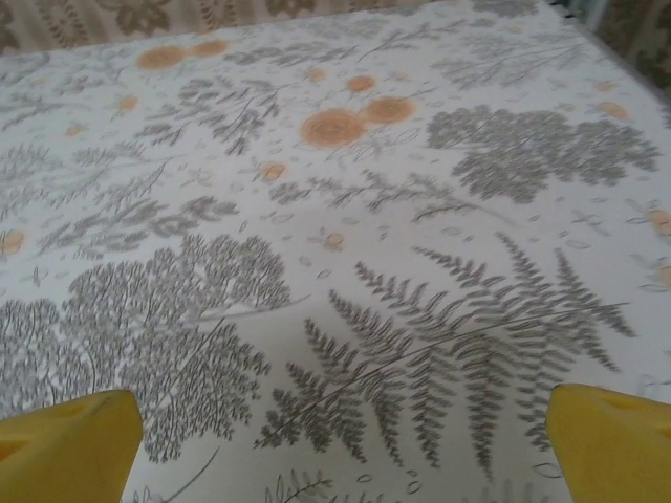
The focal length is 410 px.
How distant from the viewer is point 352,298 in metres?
0.186

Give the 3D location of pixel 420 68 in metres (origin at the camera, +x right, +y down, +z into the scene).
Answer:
(0.062, -0.137, 0.305)

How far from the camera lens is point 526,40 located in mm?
323

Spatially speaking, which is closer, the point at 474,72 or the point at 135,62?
the point at 474,72

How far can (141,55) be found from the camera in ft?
1.133

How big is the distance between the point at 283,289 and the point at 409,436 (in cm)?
8.3

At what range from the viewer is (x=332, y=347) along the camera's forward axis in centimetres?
17.2

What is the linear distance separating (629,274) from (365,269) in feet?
0.396

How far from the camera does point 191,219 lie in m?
0.222

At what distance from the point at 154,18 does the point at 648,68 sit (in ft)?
1.492

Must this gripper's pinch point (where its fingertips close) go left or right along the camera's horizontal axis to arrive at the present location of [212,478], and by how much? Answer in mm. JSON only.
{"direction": "left", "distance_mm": 46}

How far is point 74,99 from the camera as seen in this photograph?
30.7 centimetres

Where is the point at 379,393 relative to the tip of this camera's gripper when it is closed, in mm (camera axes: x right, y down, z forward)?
(15, 20, 65)

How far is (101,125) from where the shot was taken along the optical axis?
284mm

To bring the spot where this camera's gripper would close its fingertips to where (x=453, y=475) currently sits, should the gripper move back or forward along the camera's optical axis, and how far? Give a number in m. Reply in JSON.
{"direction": "forward", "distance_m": 0.047}

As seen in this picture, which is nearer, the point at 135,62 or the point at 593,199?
the point at 593,199

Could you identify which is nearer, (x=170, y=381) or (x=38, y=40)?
(x=170, y=381)

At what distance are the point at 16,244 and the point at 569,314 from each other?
278 millimetres

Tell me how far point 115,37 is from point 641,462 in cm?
48.6

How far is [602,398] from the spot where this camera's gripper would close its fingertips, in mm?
53

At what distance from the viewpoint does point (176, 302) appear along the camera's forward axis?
0.623ft

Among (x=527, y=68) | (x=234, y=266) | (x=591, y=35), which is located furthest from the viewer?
(x=591, y=35)

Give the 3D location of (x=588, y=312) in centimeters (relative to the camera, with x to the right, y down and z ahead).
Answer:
(10.8, 2.7, 17.5)

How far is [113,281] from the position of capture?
199mm

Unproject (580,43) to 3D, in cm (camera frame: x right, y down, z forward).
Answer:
(18.8, -16.1, 31.4)

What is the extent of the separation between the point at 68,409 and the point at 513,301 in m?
0.164

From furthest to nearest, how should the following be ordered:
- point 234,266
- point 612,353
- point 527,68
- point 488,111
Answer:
point 527,68 → point 488,111 → point 234,266 → point 612,353
